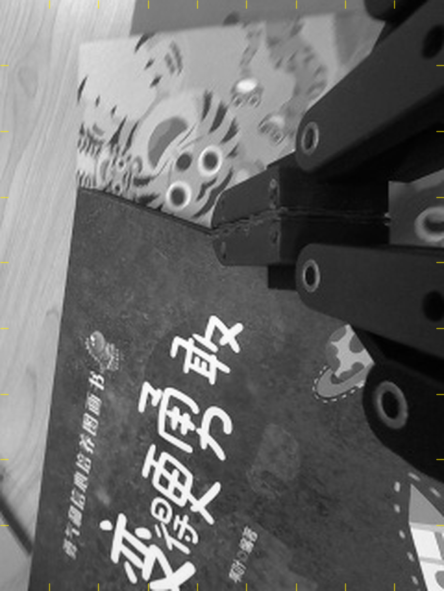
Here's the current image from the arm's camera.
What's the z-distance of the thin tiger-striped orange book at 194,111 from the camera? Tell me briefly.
It's about 4.5 inches away.

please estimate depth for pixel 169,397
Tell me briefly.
Depth: 5.4 inches.

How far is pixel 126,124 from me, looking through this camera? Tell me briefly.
About 5.0 inches.

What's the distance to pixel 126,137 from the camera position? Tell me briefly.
Roughly 5.0 inches.

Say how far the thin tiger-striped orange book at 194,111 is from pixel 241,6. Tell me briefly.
Around 1.4 inches.

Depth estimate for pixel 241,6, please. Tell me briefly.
Roughly 4.4 inches.

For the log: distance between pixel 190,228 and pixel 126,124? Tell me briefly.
Straight line: 1.7 inches.

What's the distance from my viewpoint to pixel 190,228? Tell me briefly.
Its depth is about 4.5 inches.

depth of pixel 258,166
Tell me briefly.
Roughly 4.3 inches.

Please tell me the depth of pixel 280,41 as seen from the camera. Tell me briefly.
About 3.9 inches from the camera.

